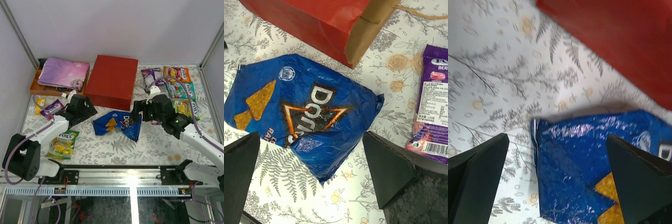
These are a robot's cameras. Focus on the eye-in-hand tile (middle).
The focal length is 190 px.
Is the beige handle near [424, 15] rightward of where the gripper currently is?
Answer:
Yes
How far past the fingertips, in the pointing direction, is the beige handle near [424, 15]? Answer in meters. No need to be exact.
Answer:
0.23 meters
